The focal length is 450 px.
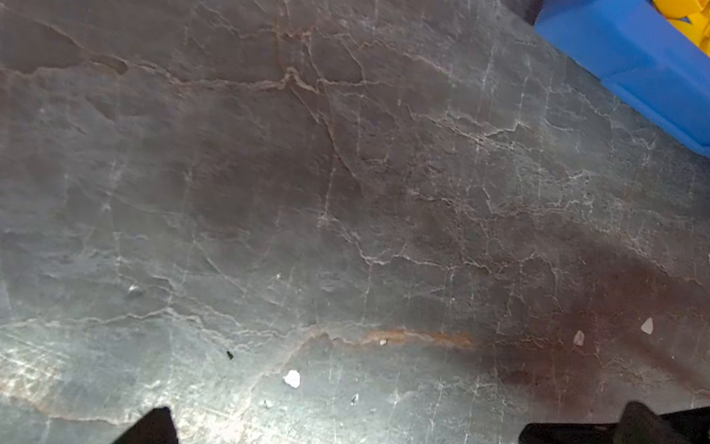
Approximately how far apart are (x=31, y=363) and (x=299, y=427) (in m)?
0.093

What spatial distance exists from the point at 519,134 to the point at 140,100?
158mm

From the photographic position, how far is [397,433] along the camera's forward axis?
20.0 centimetres

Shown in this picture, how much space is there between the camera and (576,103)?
211mm

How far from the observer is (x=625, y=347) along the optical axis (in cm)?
23.5

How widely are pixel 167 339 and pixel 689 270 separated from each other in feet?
0.878

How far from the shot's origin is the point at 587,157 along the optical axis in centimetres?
21.6

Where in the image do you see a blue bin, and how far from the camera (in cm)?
(661, 70), 16.0 cm

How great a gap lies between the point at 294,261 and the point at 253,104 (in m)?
0.058

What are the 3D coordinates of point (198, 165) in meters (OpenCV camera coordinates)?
(-0.055, -0.020, 0.166)

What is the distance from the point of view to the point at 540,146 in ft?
0.679

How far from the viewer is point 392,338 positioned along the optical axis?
195mm

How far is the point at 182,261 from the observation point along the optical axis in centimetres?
16.8

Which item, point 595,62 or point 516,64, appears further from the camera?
point 516,64

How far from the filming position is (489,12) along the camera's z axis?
0.630 feet

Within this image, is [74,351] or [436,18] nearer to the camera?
[74,351]

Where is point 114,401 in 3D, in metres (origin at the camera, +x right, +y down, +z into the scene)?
(-0.081, 0.056, 0.167)

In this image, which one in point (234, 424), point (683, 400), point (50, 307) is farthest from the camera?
point (683, 400)
